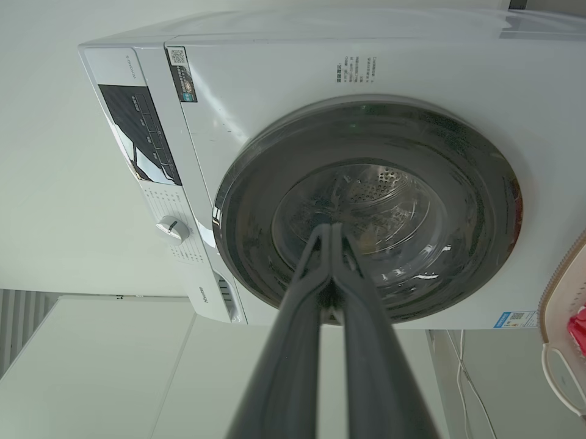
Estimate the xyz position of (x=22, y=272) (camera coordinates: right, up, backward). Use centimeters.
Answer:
(-172.2, -34.1, -205.4)

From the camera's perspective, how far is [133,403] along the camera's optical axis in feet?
5.018

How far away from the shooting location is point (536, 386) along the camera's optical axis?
0.703 meters

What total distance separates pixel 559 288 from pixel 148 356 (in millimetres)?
1899

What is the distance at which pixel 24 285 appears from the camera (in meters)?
2.161

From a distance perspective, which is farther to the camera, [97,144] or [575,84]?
[97,144]

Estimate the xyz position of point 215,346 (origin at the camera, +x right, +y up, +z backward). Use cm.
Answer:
(-42.8, -70.6, -172.9)

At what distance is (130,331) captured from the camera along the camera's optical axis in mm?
1894

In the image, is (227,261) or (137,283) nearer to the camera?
(227,261)

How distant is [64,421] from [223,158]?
1.776 metres

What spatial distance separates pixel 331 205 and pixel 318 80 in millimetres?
222

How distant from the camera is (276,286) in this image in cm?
59.0

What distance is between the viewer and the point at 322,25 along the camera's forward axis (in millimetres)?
420

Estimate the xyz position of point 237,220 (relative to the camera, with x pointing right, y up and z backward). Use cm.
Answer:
(-8.6, -0.1, -47.6)

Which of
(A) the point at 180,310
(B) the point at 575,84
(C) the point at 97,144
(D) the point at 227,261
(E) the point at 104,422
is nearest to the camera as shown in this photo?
(B) the point at 575,84

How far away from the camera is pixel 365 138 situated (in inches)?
14.39

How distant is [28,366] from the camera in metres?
1.755

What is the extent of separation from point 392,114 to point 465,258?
304mm

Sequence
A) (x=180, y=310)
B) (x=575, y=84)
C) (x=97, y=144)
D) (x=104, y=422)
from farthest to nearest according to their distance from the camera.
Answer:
(x=180, y=310)
(x=104, y=422)
(x=97, y=144)
(x=575, y=84)

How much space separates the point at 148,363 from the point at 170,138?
1652 millimetres

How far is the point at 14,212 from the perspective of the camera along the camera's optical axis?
163.8 centimetres

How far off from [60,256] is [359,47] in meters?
2.141
